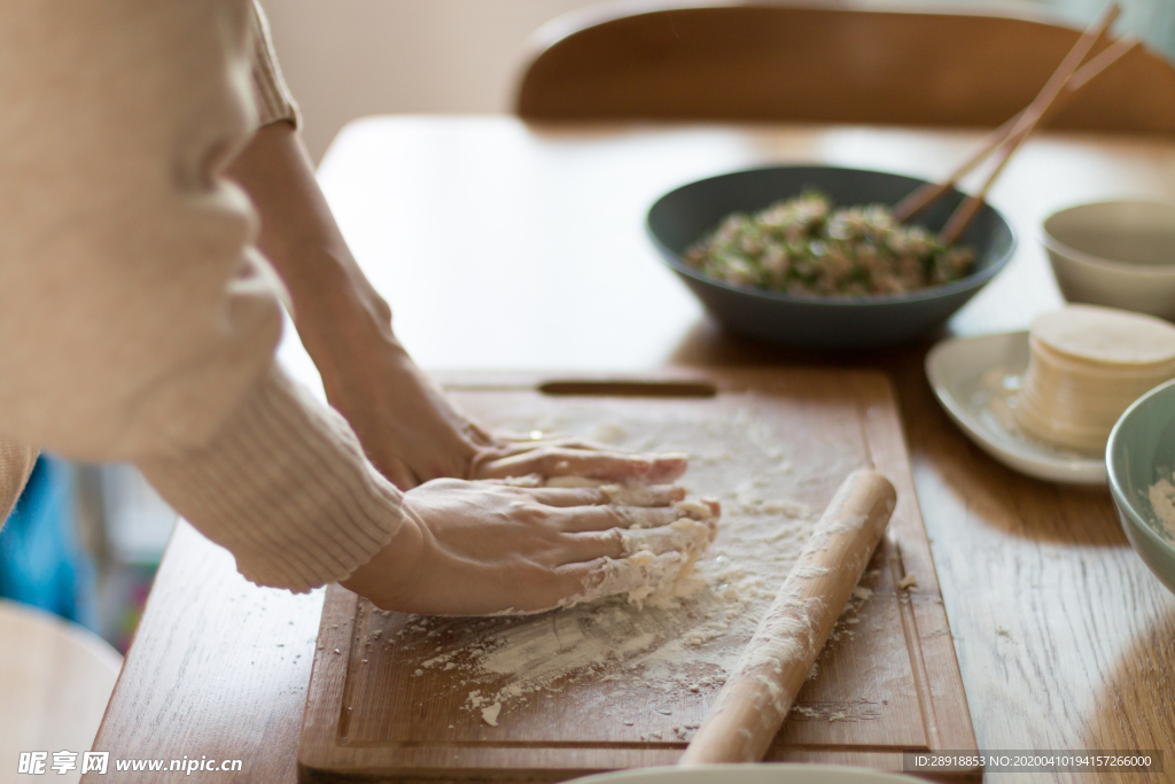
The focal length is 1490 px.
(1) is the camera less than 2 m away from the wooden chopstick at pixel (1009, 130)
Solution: Yes.
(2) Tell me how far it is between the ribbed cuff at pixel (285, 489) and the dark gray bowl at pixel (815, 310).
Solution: Around 0.370 m.
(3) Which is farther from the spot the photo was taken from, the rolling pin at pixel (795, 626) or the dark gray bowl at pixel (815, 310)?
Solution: The dark gray bowl.
